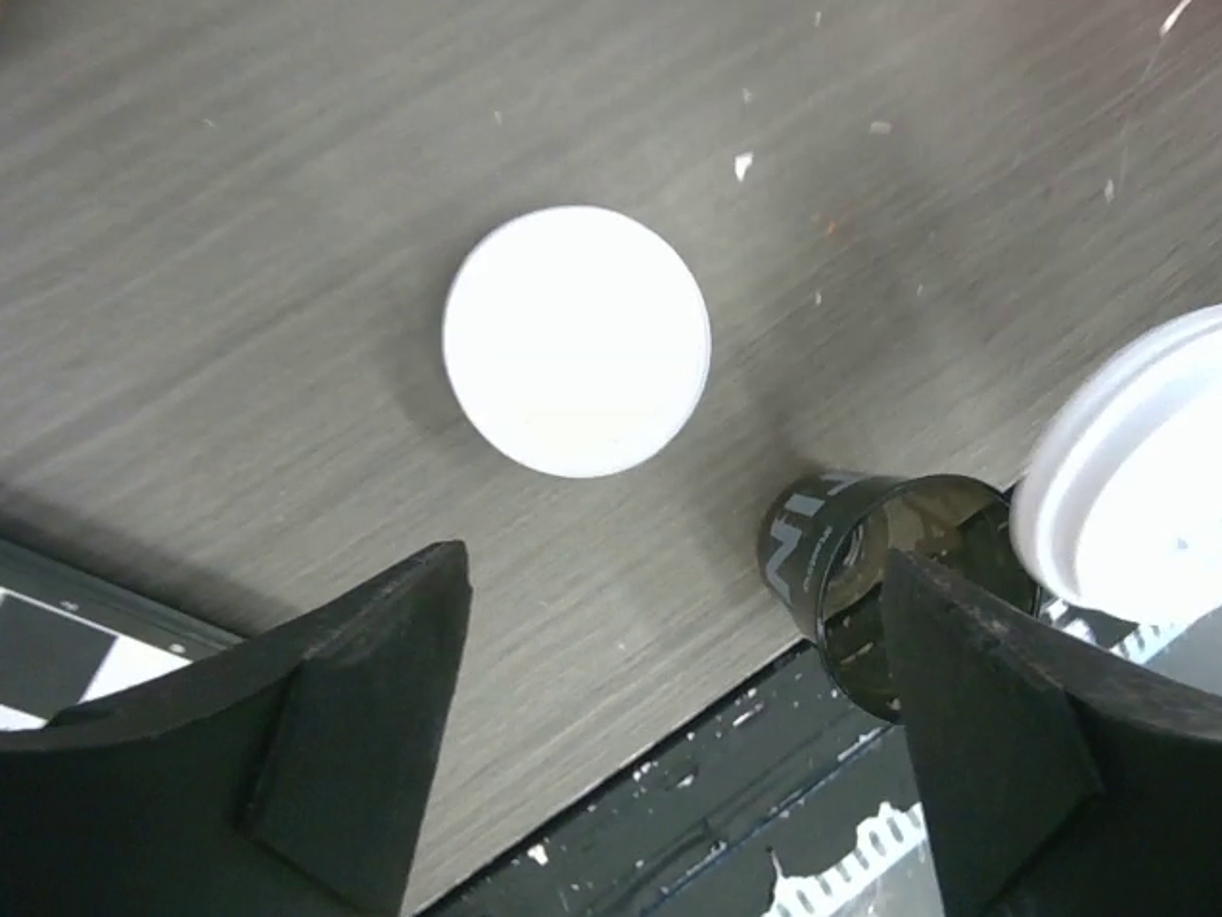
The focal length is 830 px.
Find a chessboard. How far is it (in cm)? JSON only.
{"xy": [12, 639], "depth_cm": 26.7}
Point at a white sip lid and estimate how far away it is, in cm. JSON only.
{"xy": [1180, 490], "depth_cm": 19.6}
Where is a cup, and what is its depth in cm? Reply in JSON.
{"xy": [846, 515], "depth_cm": 28.4}
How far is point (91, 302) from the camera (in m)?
0.278
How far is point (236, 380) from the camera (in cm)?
29.4
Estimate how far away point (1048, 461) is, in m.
0.194
